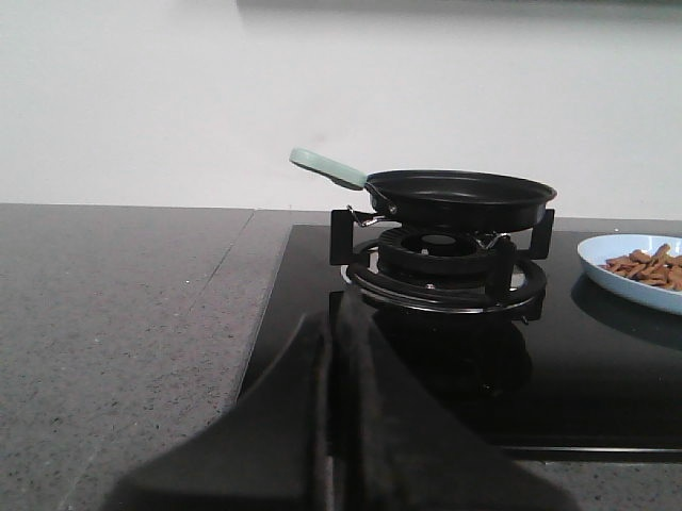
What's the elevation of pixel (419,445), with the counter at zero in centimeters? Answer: 12.8 cm
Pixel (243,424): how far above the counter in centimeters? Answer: 12.8 cm
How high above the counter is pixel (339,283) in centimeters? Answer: 0.0 cm
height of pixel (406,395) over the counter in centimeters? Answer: 12.5 cm
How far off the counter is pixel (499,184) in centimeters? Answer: 7.8 cm
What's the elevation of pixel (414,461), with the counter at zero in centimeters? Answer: 12.9 cm
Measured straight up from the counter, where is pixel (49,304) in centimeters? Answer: 0.0 cm
